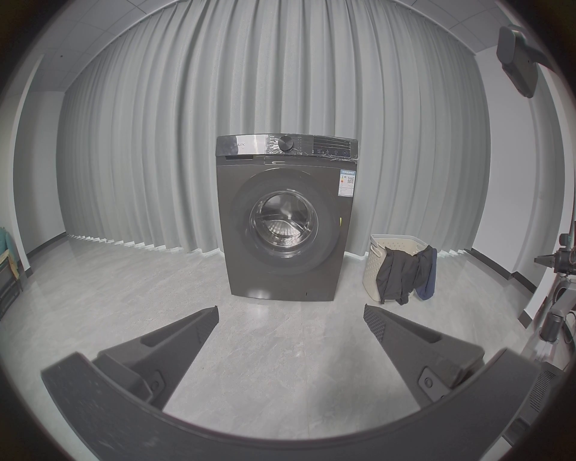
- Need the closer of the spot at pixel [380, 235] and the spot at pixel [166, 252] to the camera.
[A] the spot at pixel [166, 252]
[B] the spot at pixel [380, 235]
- B
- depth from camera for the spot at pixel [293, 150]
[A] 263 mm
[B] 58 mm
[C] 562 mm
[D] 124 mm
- C
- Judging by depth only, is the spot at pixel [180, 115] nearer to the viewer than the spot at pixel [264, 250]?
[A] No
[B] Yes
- A
